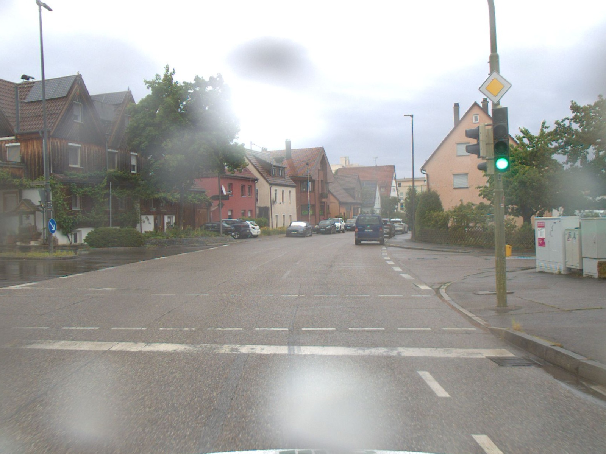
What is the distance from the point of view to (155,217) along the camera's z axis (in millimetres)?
44863

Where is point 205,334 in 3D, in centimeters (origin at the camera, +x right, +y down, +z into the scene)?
(-135, 143, 850)

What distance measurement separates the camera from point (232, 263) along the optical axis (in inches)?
918

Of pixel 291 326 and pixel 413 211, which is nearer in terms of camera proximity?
pixel 291 326

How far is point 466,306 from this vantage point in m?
11.5

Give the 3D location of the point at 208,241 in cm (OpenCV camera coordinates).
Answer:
(-600, 88, 3867)

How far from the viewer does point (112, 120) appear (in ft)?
132

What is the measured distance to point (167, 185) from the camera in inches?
1483

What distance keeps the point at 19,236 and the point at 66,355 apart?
31.1 m

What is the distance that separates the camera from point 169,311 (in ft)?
34.5

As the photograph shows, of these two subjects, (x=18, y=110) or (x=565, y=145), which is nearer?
(x=565, y=145)

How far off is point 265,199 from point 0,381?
61.2 m

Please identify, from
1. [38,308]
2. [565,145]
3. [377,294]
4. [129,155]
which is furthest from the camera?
[129,155]

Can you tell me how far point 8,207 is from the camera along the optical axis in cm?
3624

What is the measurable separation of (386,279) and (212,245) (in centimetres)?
2195

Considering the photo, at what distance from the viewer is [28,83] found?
40.3 meters

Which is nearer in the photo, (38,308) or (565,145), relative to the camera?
(38,308)

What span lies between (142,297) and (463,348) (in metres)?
7.32

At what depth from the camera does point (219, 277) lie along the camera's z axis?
680 inches

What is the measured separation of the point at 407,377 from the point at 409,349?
1.45 meters

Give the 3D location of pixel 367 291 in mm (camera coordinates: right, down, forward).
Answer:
(1467, 1403, 13917)

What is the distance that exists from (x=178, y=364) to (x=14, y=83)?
36.8 m

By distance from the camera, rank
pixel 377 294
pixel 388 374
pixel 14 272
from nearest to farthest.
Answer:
1. pixel 388 374
2. pixel 377 294
3. pixel 14 272
